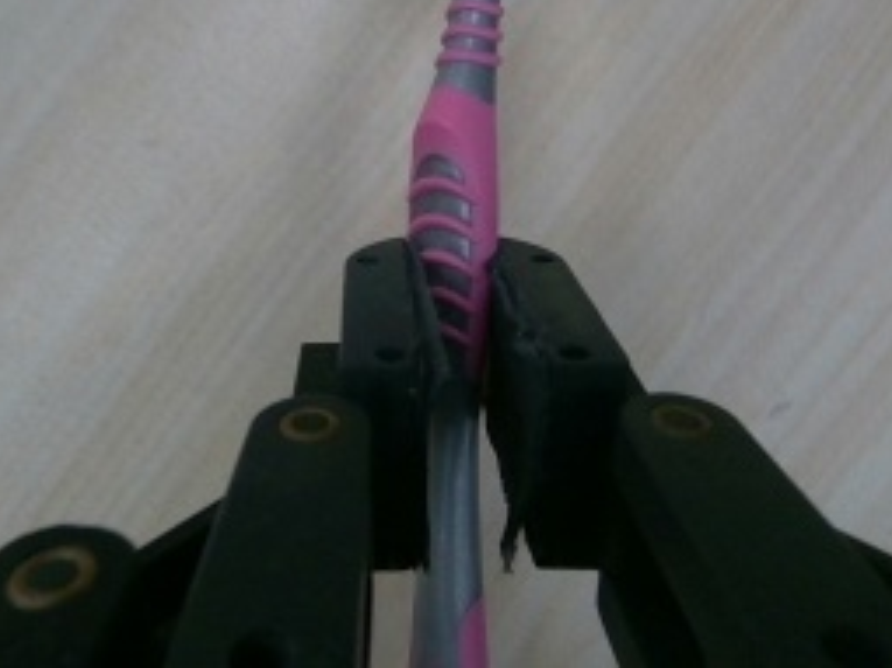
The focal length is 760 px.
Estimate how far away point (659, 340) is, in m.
0.134
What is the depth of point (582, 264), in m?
0.134
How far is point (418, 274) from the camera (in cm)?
9.1
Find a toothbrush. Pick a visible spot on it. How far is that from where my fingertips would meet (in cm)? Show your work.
Where the fingertips would meet: at (457, 291), depth: about 11.2 cm
Toothbrush: at (452, 187), depth: about 9.5 cm
Forward = object depth - fingertip depth = 9.5 - 11.2 = -1.7 cm
Right of the fingertips: about -0.2 cm
Down from the fingertips: about -1.4 cm
Straight-line distance = sqrt(forward^2 + right^2 + down^2) = sqrt((-1.7)^2 + (-0.2)^2 + (-1.4)^2) = 2.2 cm
